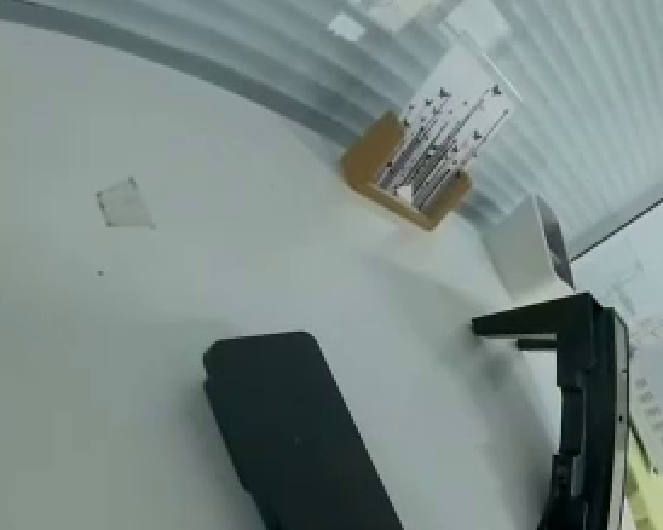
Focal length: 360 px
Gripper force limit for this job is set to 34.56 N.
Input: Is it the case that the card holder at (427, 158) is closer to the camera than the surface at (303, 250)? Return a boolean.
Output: False
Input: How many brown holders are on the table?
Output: There is one brown holder on the table.
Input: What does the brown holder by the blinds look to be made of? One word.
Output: Wood
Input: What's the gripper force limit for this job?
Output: The gripper force limit is 34.56 N.
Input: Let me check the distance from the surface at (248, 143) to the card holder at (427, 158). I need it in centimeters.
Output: 14.8
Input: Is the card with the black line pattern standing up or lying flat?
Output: It is standing up.
